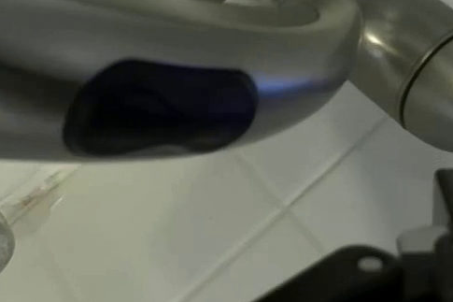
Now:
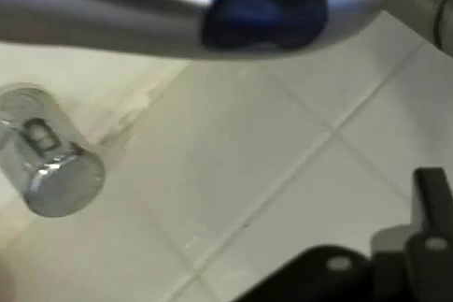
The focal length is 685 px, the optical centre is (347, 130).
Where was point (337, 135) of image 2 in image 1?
[288, 213]
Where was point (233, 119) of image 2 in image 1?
[173, 186]
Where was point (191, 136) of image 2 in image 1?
[124, 203]
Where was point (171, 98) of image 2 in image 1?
hidden
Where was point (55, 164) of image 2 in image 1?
out of view
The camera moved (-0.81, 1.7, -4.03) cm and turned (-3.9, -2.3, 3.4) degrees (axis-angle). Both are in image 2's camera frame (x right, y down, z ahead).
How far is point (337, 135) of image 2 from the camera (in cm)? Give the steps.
In image 1: (288, 213)
Lens distortion: small
Without the rotation = (288, 213) rotated by (3.9, 2.3, -3.4) degrees = (319, 168)
Parallax in y = 168 - 135 = 33 px
Pixels from centre = 168 - 130 = 38 px
Depth = (focal length × move down - pixels from centre × move ahead) / parallax = (685 × 1.7 - 38 × (-4.03)) / 33 = (1164.5 - (-153.14)) / 33 = 1317.64 / 33 = 39.9 cm
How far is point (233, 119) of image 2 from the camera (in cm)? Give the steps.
In image 1: (173, 186)
Lens distortion: small
Without the rotation = (173, 186) rotated by (3.9, 2.3, -3.4) degrees = (205, 148)
Parallax in y = 148 - 119 = 29 px
Pixels from centre = 148 - 130 = 18 px
Depth = (focal length × move down - pixels from centre × move ahead) / parallax = (685 × 1.7 - 18 × (-4.03)) / 29 = (1164.5 - (-72.54)) / 29 = 1237.04 / 29 = 42.7 cm
